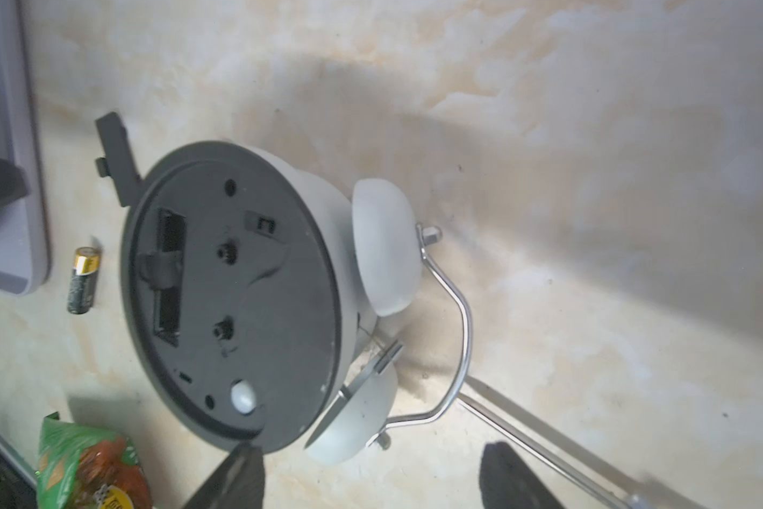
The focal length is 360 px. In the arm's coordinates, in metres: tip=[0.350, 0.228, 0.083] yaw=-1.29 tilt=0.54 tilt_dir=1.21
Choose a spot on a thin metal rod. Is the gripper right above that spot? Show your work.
Thin metal rod: pixel (471, 404)
Going straight down, the gripper lands at: (455, 338)
Gap right in the picture ≈ 0.008 m
Gap up in the picture ≈ -0.027 m
Picture right, in the arm's axes = (cos(yaw), sin(yaw)) = (cos(-1.29), sin(-1.29)) = (0.277, -0.961)
Picture up, in the arm's axes = (-sin(yaw), cos(yaw)) = (0.961, 0.277)
Move = gap right · picture right + gap up · picture up = 0.008 · (0.277, -0.961) + (-0.027) · (0.961, 0.277) = (-0.024, -0.015) m
Goal = tip + move = (0.350, 0.228) + (-0.024, -0.015) = (0.326, 0.213) m
Distance to move = √((-0.024)² + (-0.015)²) = 0.028 m
Lined up (within 0.02 m)? 0.028 ≥ 0.02, so no
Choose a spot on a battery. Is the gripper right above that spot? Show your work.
Battery: pixel (88, 256)
Going straight down, the gripper lands at: (455, 338)
Gap right in the picture ≈ -0.267 m
Gap up in the picture ≈ 0.009 m
Picture right, in the arm's axes = (cos(yaw), sin(yaw)) = (cos(-1.29), sin(-1.29)) = (0.277, -0.961)
Picture up, in the arm's axes = (-sin(yaw), cos(yaw)) = (0.961, 0.277)
Move = gap right · picture right + gap up · picture up = -0.267 · (0.277, -0.961) + 0.009 · (0.961, 0.277) = (-0.065, 0.259) m
Goal = tip + move = (0.350, 0.228) + (-0.065, 0.259) = (0.285, 0.487) m
Distance to move = √((-0.065)² + 0.259²) = 0.267 m
Lined up (within 0.02 m)? 0.267 ≥ 0.02, so no
